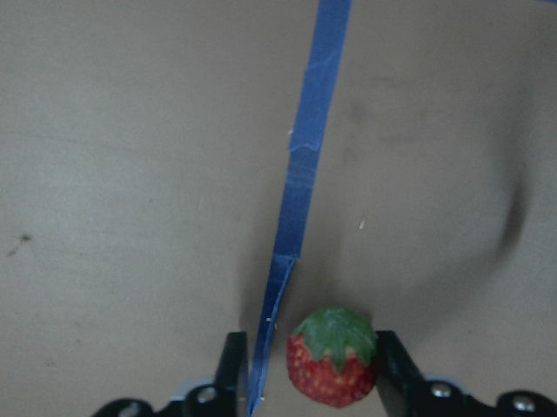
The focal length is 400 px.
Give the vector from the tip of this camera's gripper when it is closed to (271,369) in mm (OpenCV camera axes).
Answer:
(-16, 7, 2)

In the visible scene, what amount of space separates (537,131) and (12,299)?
19.9cm

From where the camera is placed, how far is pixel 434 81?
0.133 meters

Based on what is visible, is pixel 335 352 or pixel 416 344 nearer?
pixel 335 352

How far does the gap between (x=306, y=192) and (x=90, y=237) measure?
79 mm

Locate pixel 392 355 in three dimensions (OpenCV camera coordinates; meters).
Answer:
(0.038, 0.048, 0.134)

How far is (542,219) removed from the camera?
147 millimetres

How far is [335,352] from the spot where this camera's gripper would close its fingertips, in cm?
3.0

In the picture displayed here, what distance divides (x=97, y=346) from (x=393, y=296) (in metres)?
0.117

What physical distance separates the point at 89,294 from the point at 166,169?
5.8 centimetres

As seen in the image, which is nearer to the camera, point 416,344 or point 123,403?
point 123,403

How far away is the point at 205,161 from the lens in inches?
5.45

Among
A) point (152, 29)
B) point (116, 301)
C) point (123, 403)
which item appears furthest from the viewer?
point (116, 301)

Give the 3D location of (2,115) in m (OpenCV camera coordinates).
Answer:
(-0.092, -0.031, 0.133)

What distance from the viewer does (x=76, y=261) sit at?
5.81 inches

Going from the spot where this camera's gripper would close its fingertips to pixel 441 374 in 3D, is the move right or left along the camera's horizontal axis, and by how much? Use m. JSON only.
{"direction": "right", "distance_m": 0.054}

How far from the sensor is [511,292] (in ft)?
0.508

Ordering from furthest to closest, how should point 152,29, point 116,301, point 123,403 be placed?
point 116,301
point 152,29
point 123,403

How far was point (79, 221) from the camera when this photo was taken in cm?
14.3

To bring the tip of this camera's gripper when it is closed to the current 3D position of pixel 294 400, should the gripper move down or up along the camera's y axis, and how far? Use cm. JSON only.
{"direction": "down", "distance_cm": 2.1}

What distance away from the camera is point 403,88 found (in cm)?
13.3

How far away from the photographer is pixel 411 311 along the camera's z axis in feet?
0.513

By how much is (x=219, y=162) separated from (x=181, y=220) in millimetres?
25

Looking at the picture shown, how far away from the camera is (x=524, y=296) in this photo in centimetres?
15.6

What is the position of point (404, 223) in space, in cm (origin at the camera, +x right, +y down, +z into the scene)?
(4.5, 0.5, 14.6)

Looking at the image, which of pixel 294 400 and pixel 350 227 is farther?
pixel 294 400

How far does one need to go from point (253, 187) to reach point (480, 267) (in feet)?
0.296
